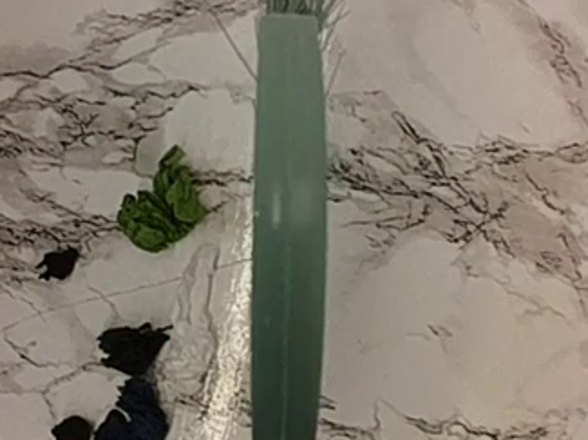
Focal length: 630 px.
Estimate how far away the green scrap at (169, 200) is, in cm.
31.5
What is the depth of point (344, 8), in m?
0.33
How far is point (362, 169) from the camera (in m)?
0.32
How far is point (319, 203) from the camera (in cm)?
8.7
